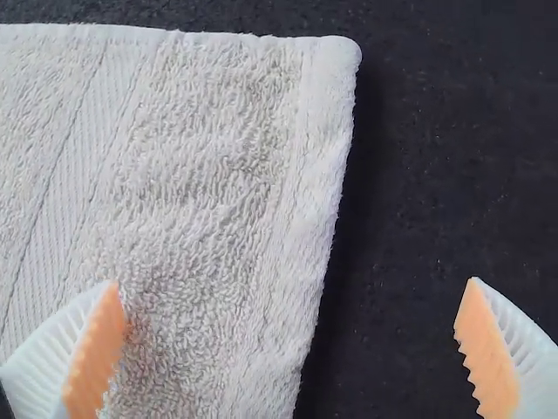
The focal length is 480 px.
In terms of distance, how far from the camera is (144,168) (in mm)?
127

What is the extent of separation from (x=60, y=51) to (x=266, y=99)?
0.080 meters

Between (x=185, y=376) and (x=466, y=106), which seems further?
(x=466, y=106)

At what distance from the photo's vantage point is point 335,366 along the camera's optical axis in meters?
0.117

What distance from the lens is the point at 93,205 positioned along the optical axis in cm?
12.5

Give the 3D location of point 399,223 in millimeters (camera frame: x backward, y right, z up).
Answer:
(-128, 31, -1)

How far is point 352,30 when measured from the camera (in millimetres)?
148

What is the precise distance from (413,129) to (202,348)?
3.37 inches

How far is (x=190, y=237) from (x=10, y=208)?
60 mm

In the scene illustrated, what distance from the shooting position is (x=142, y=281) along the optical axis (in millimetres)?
117

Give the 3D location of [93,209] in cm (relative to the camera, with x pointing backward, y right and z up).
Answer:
(-12.5, -5.3, 0.3)

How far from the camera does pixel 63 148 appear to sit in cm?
13.1

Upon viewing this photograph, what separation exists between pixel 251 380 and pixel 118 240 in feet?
0.165

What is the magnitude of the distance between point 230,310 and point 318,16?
0.330 ft

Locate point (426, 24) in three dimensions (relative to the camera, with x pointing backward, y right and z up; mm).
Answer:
(-148, 49, 68)

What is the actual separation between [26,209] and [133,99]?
4.8 centimetres

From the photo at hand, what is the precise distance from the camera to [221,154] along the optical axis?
12.7cm

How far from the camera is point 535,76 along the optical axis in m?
0.142

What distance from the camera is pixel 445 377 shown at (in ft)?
0.376
